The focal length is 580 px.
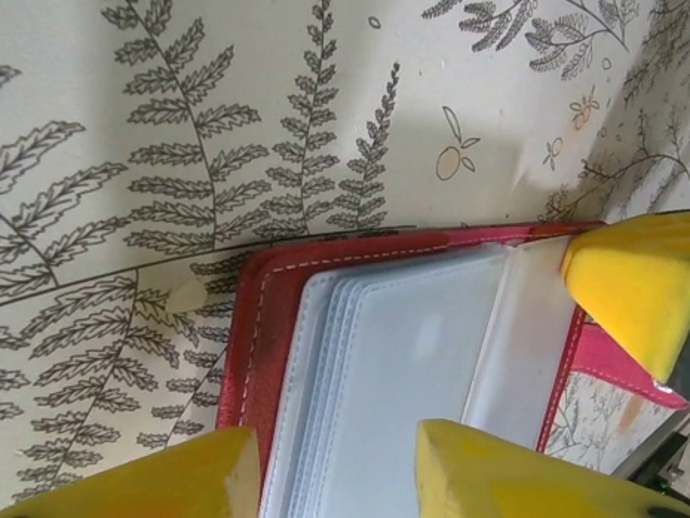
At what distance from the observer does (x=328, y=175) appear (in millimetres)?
106

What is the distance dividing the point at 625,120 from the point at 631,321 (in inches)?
3.03

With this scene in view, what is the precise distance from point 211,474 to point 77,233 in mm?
36

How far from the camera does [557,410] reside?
23.0 cm

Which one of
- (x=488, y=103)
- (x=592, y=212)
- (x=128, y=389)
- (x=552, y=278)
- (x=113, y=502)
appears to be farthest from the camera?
(x=592, y=212)

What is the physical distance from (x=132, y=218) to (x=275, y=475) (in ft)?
0.190

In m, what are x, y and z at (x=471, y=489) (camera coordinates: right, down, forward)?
(0.015, 0.027, 0.070)

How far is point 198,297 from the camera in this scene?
0.095 metres

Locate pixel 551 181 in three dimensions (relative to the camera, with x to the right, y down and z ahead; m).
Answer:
(0.061, -0.023, 0.171)

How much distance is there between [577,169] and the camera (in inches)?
7.17

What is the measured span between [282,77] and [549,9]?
0.271 feet

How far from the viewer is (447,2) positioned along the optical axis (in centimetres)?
11.2

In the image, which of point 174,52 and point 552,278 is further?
point 552,278

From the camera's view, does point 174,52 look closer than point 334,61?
Yes

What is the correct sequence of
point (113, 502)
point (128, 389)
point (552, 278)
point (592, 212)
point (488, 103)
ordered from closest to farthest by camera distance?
1. point (113, 502)
2. point (128, 389)
3. point (488, 103)
4. point (552, 278)
5. point (592, 212)

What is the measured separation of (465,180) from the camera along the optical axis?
0.455ft

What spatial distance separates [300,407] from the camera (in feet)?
0.355

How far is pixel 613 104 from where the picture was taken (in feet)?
0.604

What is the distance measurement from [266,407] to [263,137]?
4.8 cm

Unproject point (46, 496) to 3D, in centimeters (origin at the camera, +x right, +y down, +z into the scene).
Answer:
(-3.6, 2.9, 6.9)

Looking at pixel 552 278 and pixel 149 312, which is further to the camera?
pixel 552 278

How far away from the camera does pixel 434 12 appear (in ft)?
0.364

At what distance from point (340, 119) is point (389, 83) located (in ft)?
0.045
